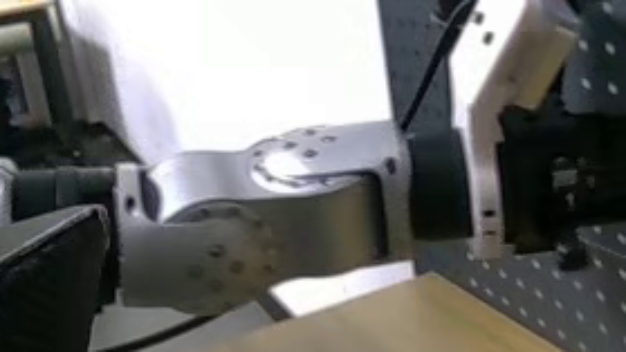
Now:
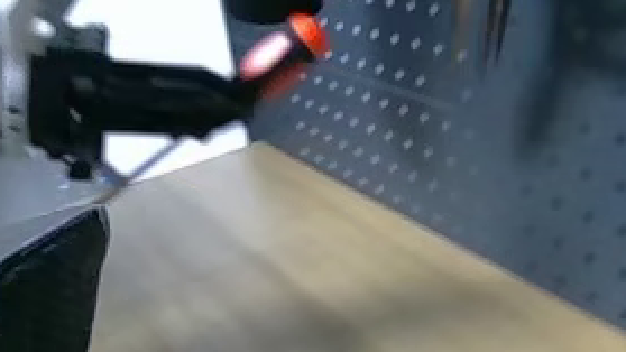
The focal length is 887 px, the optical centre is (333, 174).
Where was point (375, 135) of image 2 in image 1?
[580, 289]
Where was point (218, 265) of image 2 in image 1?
out of view
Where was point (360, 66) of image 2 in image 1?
hidden
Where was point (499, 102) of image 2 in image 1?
out of view
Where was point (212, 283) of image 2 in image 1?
out of view
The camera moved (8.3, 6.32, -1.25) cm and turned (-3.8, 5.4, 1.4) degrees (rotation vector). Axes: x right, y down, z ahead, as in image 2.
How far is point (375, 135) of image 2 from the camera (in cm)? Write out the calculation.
Same point in image 1: (580, 289)
Lens distortion: small
Without the rotation = (580, 289) rotated by (3.8, -5.4, -1.4) degrees = (493, 223)
Shift in x = 493 - 375 = 118 px
Pixels from centre = 493 - 333 = 160 px
Depth = (focal length * move right - pixels from centre * move ahead) / shift = (887 * 8.3 - 160 * (-1.25)) / 118 = (7362.1 - (-200)) / 118 = 7562.1 / 118 = 64.1 cm
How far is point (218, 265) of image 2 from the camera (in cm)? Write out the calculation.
Same point in image 1: out of view, so can't triangulate
Depth by eye: about 62.4 cm
